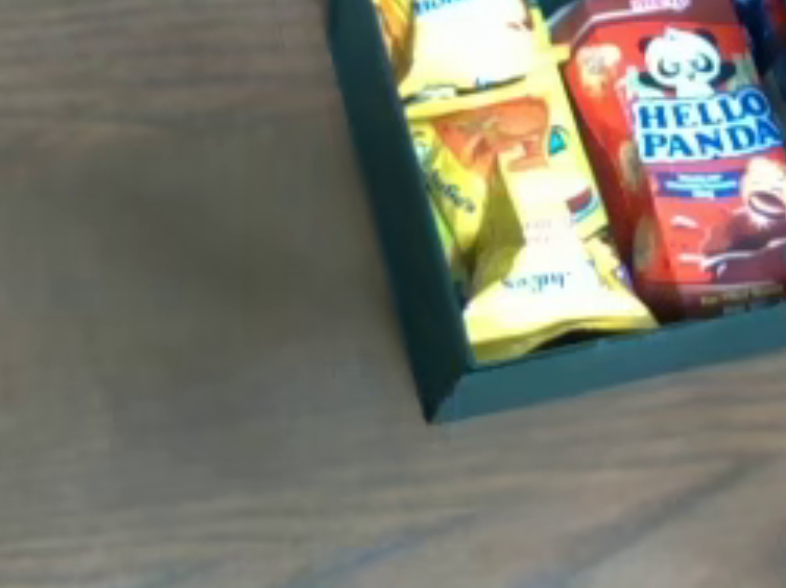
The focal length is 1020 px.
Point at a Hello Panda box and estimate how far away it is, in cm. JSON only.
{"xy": [684, 136], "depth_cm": 37.3}
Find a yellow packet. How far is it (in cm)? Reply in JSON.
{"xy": [452, 10], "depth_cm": 37.4}
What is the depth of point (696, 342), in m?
0.326
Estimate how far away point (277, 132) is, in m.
0.434
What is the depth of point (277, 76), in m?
0.442
